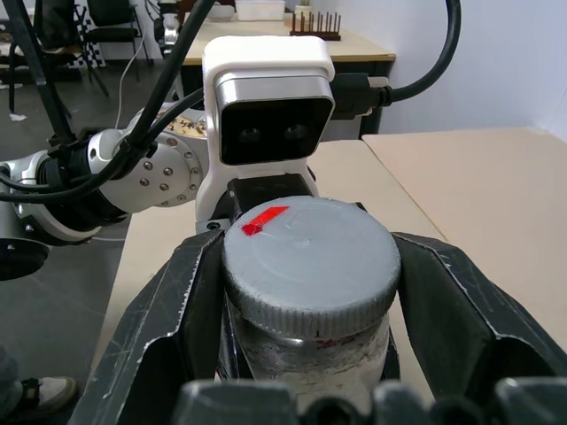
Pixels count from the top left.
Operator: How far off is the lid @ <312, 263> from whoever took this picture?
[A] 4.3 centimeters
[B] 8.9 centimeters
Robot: [B] 8.9 centimeters
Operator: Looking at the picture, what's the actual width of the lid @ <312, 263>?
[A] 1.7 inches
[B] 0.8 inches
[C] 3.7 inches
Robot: [A] 1.7 inches
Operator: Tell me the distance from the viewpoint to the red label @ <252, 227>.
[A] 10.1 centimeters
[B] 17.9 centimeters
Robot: [A] 10.1 centimeters
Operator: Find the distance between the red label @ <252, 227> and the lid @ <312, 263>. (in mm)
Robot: 22 millimeters
